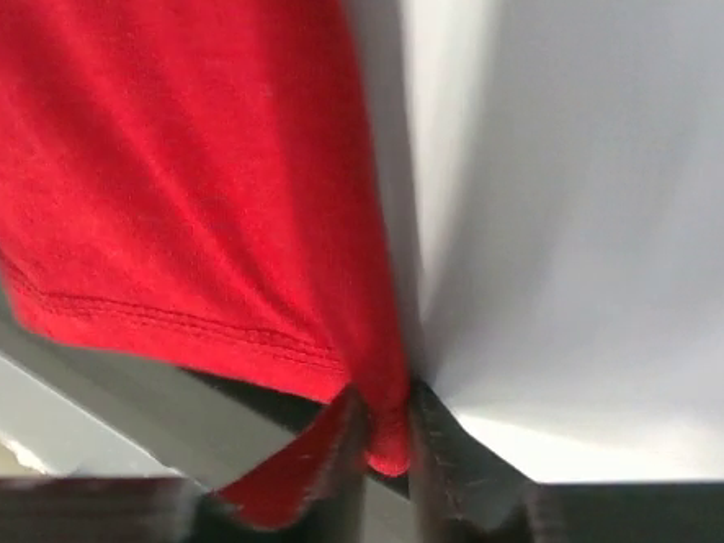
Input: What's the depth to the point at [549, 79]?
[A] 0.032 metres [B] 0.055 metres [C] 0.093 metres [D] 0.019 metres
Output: C
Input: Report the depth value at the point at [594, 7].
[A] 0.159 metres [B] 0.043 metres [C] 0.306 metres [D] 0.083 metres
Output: D
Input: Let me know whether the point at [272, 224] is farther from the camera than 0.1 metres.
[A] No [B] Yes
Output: B
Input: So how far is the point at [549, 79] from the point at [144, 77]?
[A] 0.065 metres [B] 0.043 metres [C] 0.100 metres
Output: C
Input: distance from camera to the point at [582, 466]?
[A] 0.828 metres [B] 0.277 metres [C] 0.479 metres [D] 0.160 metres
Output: D
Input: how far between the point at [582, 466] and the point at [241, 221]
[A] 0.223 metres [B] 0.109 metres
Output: B
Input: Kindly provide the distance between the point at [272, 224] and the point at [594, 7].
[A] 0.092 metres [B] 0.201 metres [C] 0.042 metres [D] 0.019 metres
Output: A
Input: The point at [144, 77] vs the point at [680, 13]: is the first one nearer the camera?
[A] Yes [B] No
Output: B
